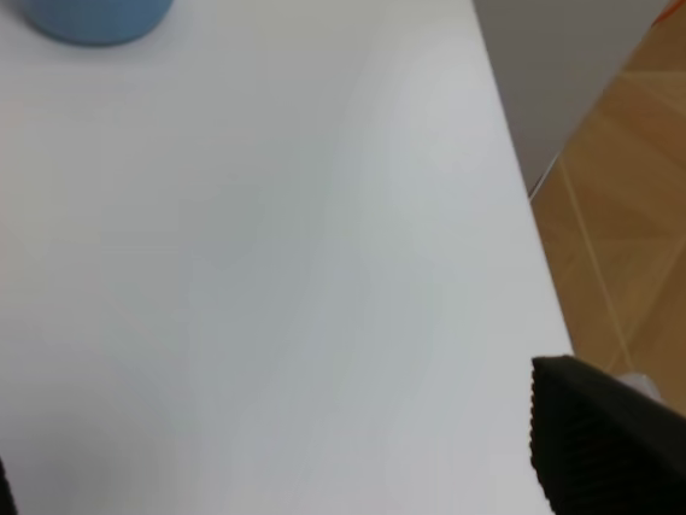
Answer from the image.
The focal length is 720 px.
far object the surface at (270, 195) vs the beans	No beans in view.
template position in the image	Template not visible.
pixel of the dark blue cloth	Not in this picture.
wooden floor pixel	(634, 203)
